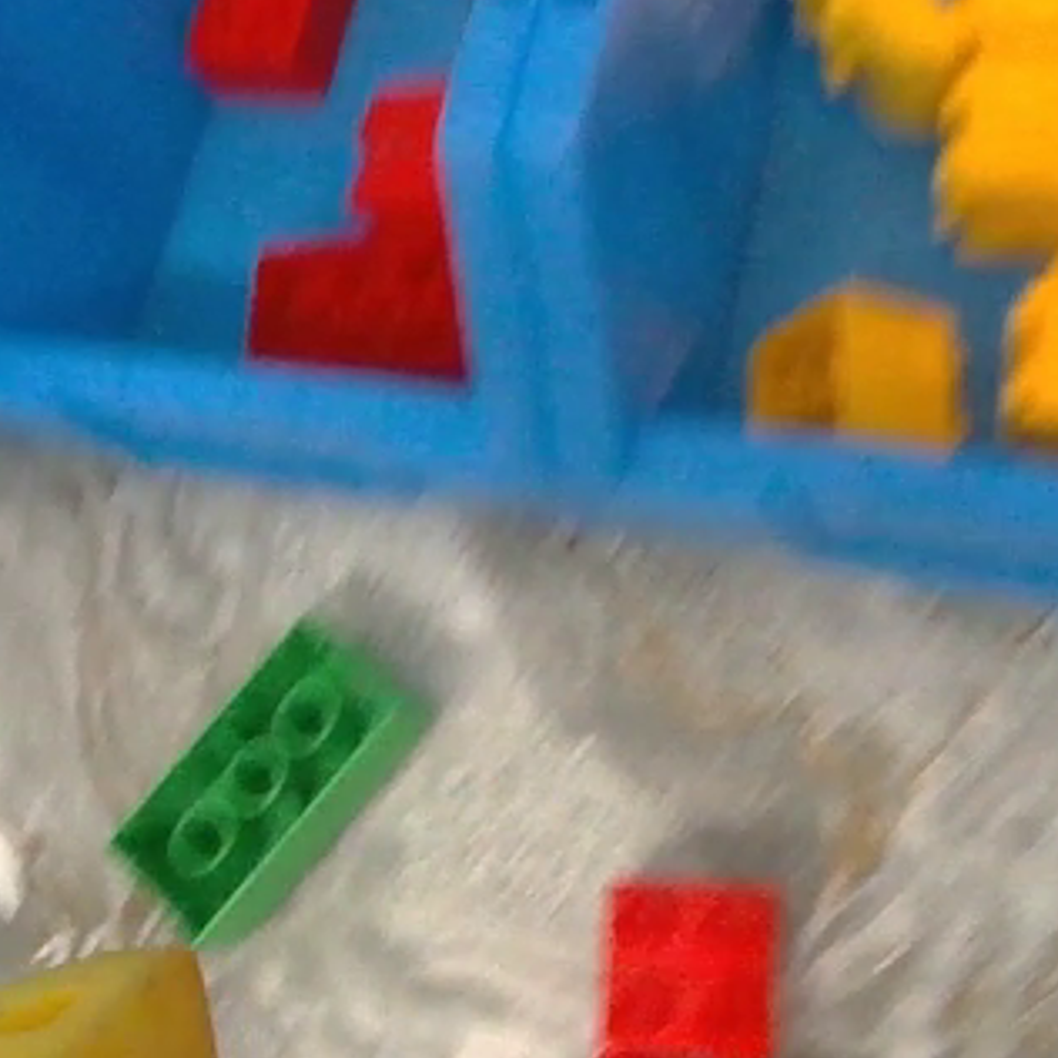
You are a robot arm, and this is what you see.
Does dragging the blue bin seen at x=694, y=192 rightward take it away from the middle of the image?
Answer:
Yes
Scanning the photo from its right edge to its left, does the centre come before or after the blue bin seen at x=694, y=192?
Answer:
After
